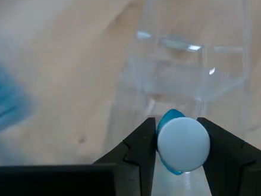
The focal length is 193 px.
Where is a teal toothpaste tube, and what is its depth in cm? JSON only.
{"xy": [181, 143], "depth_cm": 7.7}
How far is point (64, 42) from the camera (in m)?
0.181
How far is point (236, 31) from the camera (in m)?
0.188
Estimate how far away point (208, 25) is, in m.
0.188
